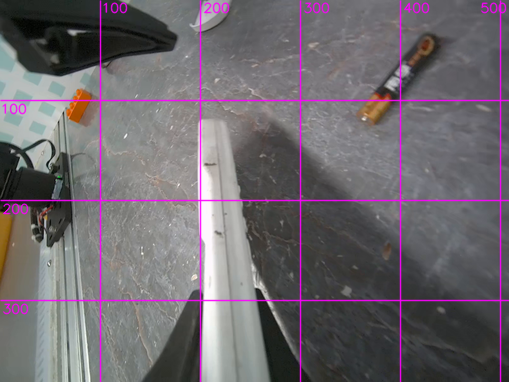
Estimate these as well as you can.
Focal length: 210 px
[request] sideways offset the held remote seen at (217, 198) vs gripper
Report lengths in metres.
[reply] left 0.003
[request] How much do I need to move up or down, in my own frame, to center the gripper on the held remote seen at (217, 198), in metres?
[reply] up 0.038
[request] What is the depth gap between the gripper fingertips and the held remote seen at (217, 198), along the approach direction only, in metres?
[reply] 0.022
